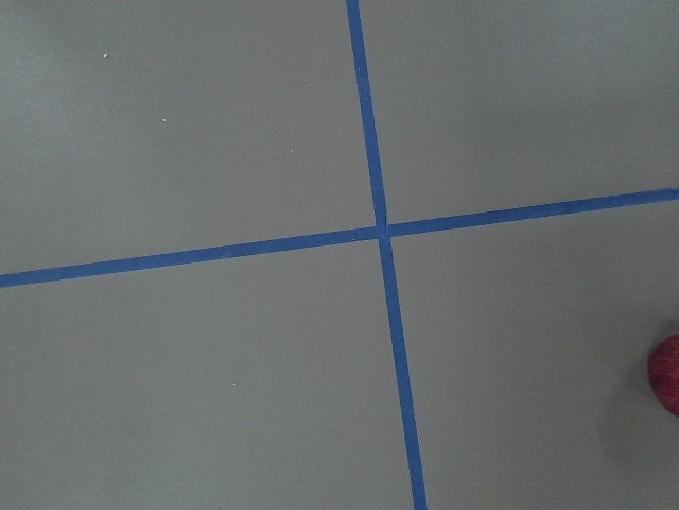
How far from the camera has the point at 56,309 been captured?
38.9 centimetres

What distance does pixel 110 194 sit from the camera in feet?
1.288

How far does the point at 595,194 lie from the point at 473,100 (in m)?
0.123

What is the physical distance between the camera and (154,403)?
0.386m

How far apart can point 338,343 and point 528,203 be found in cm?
18.8

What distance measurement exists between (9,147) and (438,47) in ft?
1.165

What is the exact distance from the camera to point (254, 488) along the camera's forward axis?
0.383 metres

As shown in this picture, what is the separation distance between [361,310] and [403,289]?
0.038 metres

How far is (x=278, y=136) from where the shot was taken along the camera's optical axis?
39.4 centimetres

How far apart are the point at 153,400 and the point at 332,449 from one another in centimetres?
14.6

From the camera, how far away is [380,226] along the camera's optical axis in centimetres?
39.2

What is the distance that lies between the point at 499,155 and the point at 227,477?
0.332 m

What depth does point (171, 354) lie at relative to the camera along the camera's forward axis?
1.270 ft

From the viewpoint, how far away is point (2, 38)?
397 millimetres

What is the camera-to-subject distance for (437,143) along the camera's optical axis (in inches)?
15.52

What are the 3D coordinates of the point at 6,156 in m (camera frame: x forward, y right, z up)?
(0.394, -0.267, 0.081)

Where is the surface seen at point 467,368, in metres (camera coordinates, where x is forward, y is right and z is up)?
(0.387, 0.100, -0.087)

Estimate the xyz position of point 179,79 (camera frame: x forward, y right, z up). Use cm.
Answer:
(39.6, -12.8, 14.3)
